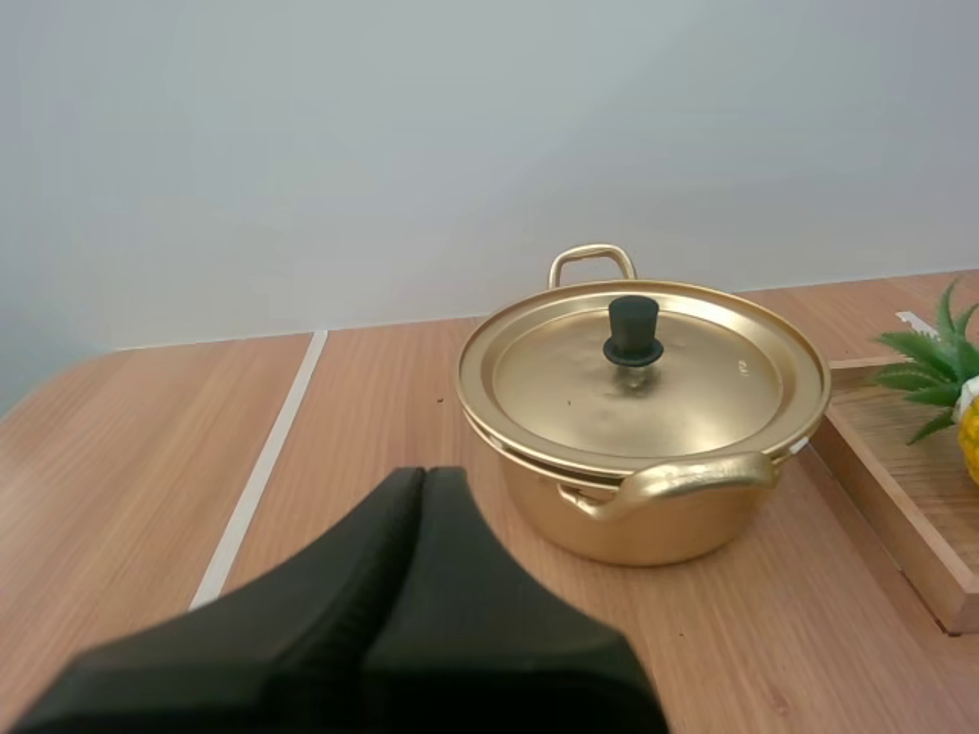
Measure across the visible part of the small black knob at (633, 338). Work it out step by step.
Physical size ≈ 3.3 cm
Opposite edges: (633, 295), (633, 367)
Size in the image = 367 − 295 = 72 px
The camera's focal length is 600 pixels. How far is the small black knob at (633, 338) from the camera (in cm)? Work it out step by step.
Distance = focal length × physical size / size in the image = 600 × 3.3 / 72 = 27.5 cm
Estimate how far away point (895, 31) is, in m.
0.393
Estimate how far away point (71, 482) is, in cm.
36.4
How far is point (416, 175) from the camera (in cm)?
43.8
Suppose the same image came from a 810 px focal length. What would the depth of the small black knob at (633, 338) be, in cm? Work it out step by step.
Distance = focal length × physical size / size in the image = 810 × 3.3 / 72 = 37.1 cm
